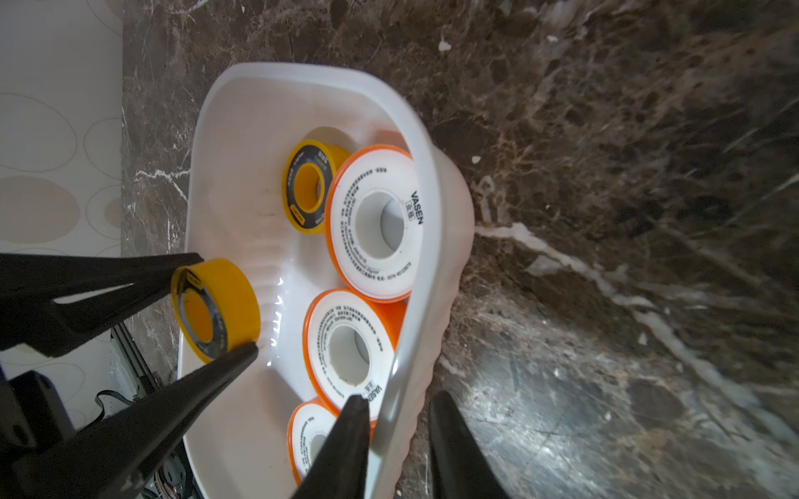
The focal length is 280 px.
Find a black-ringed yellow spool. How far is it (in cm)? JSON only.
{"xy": [314, 160], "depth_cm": 16.9}
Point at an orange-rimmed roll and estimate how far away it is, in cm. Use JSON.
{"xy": [351, 328], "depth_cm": 16.2}
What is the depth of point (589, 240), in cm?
11.2
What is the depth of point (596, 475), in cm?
11.6
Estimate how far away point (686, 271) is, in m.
0.10
